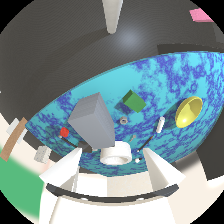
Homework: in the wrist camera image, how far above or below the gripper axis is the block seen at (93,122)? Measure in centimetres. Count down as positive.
-2.8

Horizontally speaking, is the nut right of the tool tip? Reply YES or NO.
YES

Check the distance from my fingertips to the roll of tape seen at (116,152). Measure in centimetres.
13.5

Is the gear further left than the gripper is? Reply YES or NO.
YES

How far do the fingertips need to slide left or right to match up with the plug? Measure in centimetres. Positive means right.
-7.8

